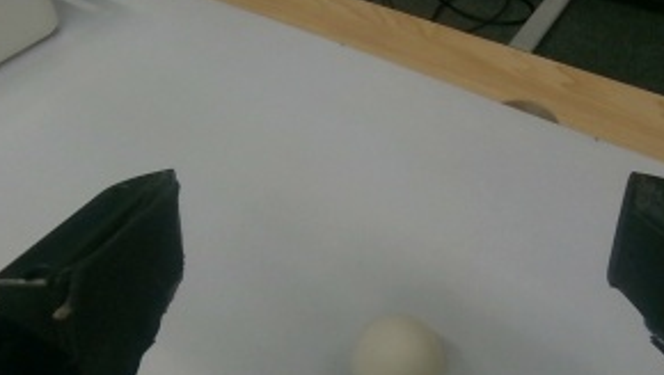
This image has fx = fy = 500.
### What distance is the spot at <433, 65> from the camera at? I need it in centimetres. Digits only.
41

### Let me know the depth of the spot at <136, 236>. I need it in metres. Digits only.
0.07

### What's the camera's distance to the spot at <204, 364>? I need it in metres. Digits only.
0.24

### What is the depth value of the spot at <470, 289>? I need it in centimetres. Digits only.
26

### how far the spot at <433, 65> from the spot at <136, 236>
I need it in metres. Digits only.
0.37

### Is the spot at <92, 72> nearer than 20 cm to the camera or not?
No

